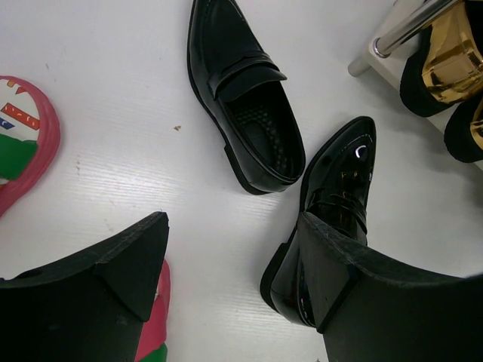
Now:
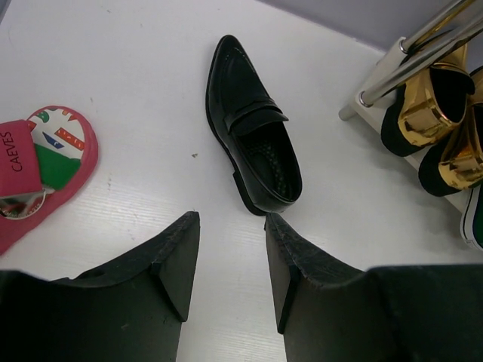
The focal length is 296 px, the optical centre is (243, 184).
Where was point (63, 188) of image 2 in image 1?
[18, 176]
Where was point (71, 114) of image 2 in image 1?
[19, 85]
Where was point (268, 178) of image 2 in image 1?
[265, 151]
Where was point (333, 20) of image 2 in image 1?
out of view
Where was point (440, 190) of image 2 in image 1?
[471, 155]
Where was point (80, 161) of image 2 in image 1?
[36, 142]
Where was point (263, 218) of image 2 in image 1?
[263, 199]
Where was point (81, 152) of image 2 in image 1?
[36, 132]
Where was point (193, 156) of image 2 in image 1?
[176, 129]
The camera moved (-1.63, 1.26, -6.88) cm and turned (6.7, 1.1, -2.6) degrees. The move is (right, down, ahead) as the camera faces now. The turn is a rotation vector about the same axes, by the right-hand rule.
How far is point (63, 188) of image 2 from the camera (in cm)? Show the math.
Match in image 1: (18, 176)
Lens distortion: small
Without the rotation = (18, 176) rotated by (-6.7, -1.1, 2.6) degrees = (8, 200)
Parallax in x = 8 - 63 = -55 px
Pixels from centre = 8 - 243 = -235 px
Depth = (focal length * move right - pixels from centre * move ahead) / parallax = (296 * (-1.63) - (-235) * (-6.88)) / (-55) = (-482.48 - 1616.8) / (-55) = -2099.28 / (-55) = 38.2 cm
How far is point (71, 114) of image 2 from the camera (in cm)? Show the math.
Match in image 1: (19, 85)
Lens distortion: small
Without the rotation = (19, 85) rotated by (-6.7, -1.1, 2.6) degrees = (22, 111)
Parallax in x = 22 - 71 = -49 px
Pixels from centre = 22 - 243 = -221 px
Depth = (focal length * move right - pixels from centre * move ahead) / parallax = (296 * (-1.63) - (-221) * (-6.88)) / (-49) = (-482.48 - 1520.48) / (-49) = -2002.96 / (-49) = 40.9 cm
